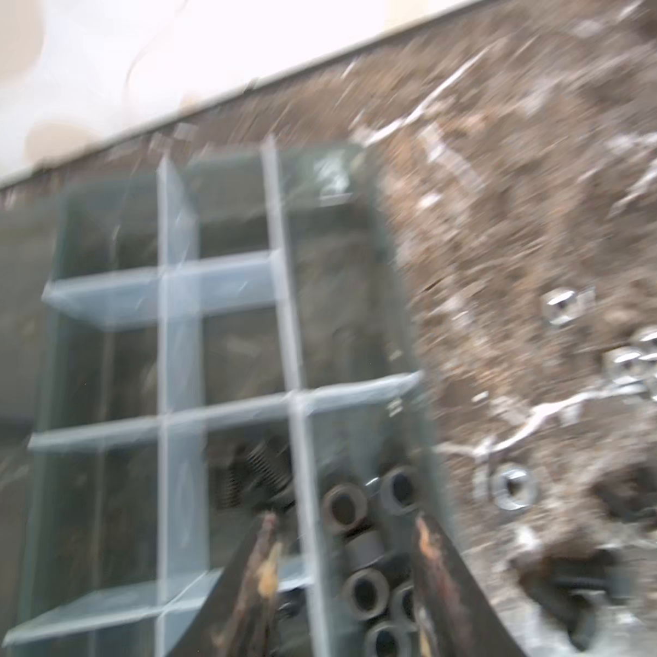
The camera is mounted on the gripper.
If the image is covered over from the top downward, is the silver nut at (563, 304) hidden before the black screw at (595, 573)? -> Yes
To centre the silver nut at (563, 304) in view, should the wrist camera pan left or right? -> Right
